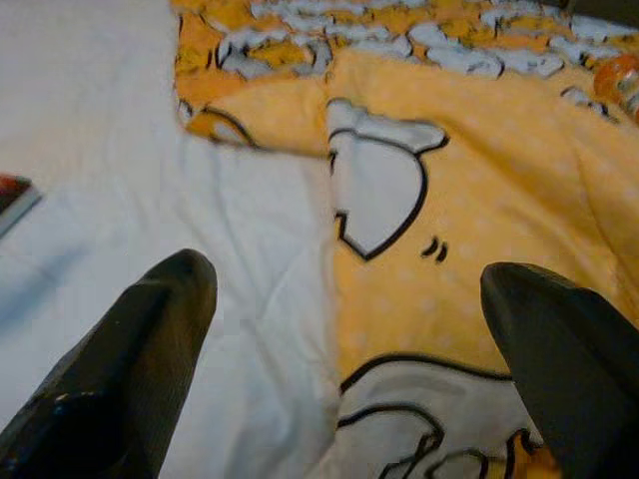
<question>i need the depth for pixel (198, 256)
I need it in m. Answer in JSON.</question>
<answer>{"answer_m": 0.097}</answer>
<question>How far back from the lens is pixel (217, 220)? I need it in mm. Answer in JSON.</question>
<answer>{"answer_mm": 330}</answer>
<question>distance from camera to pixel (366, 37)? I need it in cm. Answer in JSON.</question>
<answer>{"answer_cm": 70.6}</answer>
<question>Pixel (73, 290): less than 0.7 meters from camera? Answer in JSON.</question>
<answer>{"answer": true}</answer>
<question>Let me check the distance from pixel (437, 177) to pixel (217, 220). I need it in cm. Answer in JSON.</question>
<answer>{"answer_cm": 18.3}</answer>
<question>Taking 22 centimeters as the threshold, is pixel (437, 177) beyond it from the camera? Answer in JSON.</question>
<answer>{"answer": true}</answer>
